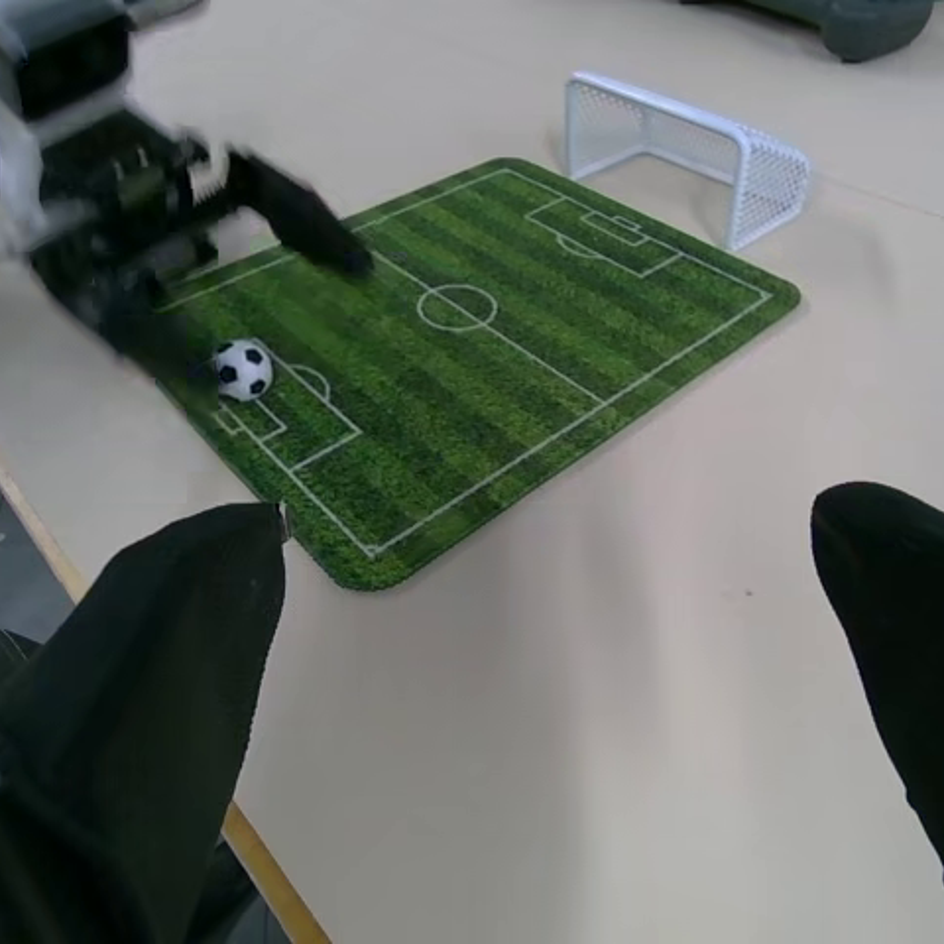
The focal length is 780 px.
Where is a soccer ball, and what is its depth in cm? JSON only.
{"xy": [242, 362], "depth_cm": 29.4}
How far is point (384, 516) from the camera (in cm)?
25.6
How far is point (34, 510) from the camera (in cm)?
26.2
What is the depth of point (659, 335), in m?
0.326
